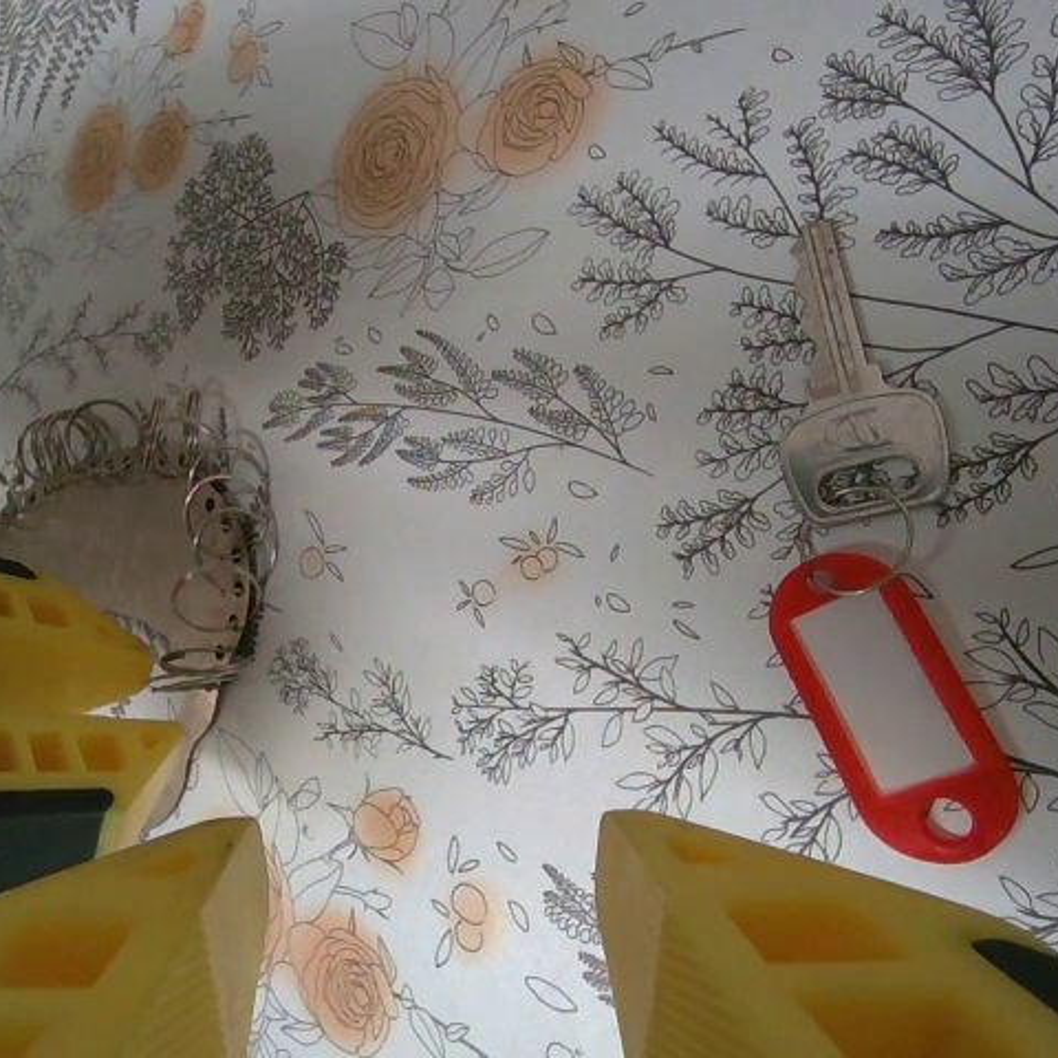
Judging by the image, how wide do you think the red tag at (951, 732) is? 2.2 centimetres, roughly.
